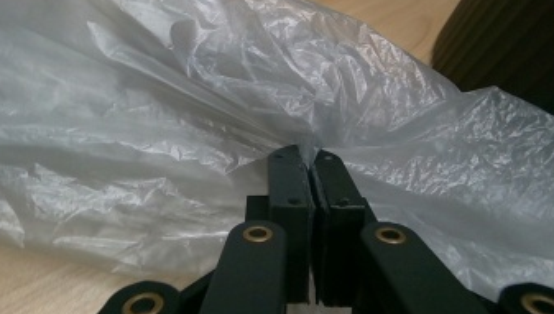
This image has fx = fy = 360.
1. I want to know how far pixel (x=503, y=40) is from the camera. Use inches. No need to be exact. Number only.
6
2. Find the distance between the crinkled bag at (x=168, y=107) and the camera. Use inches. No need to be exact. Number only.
5
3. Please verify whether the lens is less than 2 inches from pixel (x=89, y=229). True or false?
false
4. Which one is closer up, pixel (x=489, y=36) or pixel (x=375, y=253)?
pixel (x=375, y=253)
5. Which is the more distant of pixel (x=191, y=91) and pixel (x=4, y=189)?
pixel (x=191, y=91)
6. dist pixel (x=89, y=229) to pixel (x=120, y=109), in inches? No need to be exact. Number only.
2
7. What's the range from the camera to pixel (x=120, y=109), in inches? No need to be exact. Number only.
5
